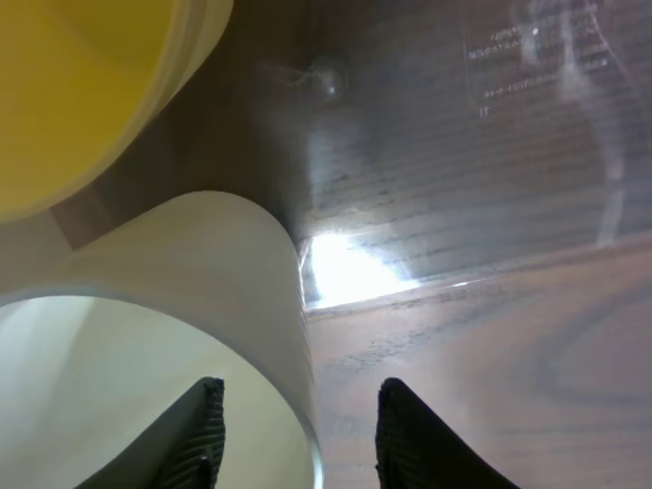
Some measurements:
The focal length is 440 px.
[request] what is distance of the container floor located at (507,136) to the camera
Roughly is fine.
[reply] 6 inches
